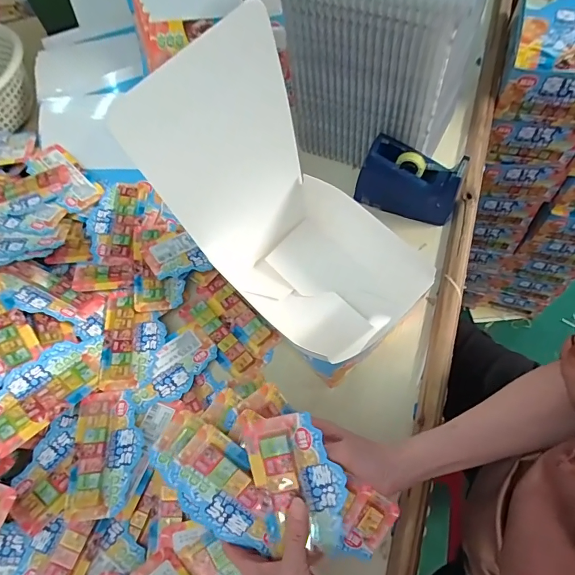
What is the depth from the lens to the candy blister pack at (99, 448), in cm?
46.1
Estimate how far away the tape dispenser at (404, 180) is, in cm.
55.4
